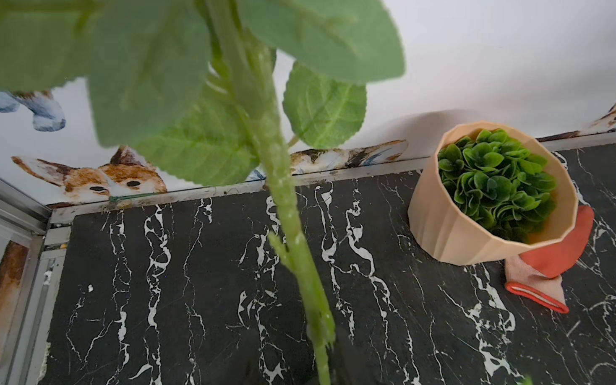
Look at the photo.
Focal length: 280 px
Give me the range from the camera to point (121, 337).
12.1 inches

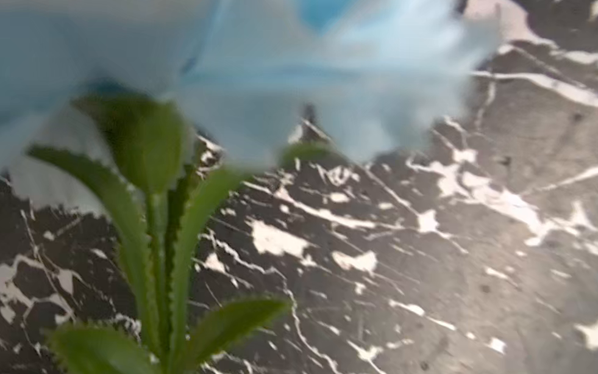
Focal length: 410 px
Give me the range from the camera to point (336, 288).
6.1 inches

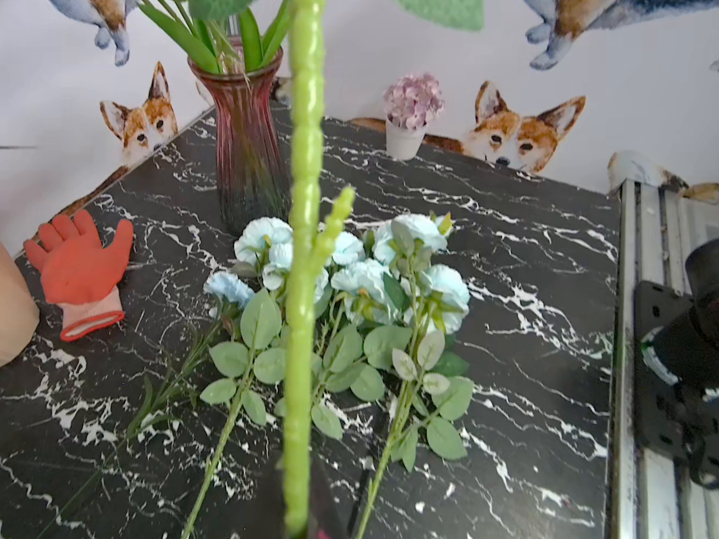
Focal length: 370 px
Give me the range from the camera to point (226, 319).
14.1 inches

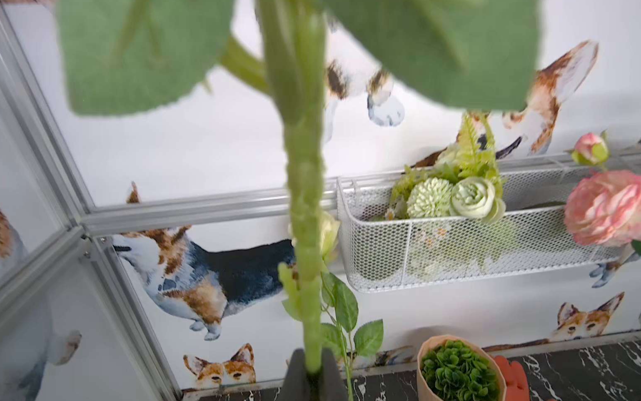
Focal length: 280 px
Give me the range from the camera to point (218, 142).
15.4 inches

